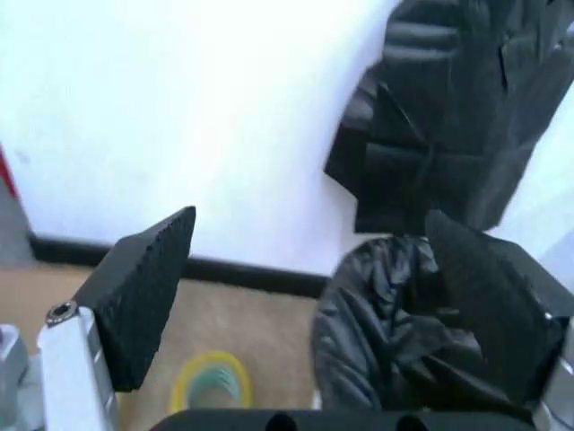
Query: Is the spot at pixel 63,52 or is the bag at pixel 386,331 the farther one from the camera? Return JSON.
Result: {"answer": "spot at pixel 63,52"}
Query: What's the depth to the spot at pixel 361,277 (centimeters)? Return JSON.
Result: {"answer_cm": 30.7}
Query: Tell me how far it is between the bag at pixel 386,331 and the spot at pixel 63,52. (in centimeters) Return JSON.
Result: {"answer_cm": 47.9}
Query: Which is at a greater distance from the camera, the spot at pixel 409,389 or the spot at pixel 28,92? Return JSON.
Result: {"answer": "spot at pixel 28,92"}
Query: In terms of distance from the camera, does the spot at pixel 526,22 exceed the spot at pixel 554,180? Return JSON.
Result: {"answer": false}
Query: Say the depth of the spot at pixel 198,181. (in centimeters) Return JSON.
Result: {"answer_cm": 44.3}
